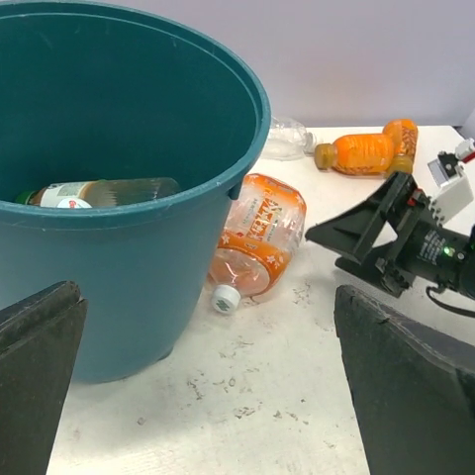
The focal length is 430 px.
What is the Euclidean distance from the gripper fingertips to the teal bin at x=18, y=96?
308 mm.
